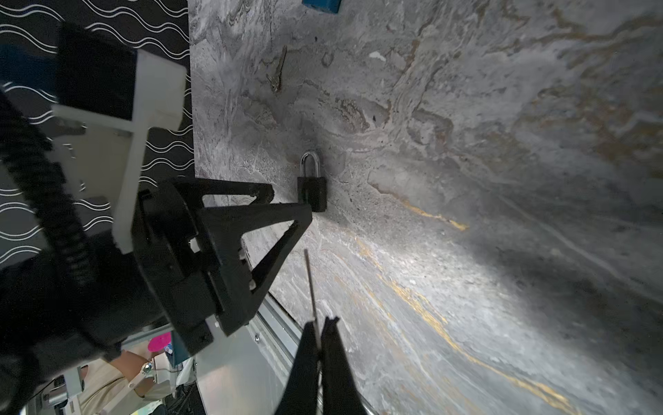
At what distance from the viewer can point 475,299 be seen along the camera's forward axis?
12.0 centimetres

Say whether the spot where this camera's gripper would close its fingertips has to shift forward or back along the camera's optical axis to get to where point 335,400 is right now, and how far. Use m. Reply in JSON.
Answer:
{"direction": "back", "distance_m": 0.036}

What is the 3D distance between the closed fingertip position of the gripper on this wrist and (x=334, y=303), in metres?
0.120

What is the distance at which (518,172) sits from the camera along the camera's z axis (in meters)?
0.103

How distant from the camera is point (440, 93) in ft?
0.410

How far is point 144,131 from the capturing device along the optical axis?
0.355 ft

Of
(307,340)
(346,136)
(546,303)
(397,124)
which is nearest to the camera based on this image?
(307,340)

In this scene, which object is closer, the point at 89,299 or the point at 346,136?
the point at 89,299

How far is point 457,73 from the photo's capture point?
11.8cm

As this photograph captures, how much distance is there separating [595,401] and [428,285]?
0.069 metres

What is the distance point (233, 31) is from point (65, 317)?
1.136 feet

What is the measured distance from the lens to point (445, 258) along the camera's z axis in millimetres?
130

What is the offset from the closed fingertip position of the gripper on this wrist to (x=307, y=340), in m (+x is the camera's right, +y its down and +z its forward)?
(-0.003, -0.006, -0.015)

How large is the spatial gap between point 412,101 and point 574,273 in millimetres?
105

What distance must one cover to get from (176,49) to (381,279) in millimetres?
665

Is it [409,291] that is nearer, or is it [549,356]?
[549,356]

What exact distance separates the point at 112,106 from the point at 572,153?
189 millimetres

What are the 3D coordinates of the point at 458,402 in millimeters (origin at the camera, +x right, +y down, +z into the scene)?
(79, 107, 131)

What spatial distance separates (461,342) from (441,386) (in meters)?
0.032

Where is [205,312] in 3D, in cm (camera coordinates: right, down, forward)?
(-6.2, 5.6, 12.5)

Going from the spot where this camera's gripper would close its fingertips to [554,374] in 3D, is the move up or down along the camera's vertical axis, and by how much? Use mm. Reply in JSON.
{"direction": "down", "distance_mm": 19}

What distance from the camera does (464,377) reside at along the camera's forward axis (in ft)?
0.421

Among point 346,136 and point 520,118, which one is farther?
point 346,136

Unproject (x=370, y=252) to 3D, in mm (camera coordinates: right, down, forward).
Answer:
(37, 35, 172)

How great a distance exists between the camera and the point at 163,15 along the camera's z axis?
51.9 centimetres

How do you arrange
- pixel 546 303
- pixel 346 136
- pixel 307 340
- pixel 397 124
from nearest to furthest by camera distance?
1. pixel 307 340
2. pixel 546 303
3. pixel 397 124
4. pixel 346 136

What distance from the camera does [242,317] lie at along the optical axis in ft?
0.432
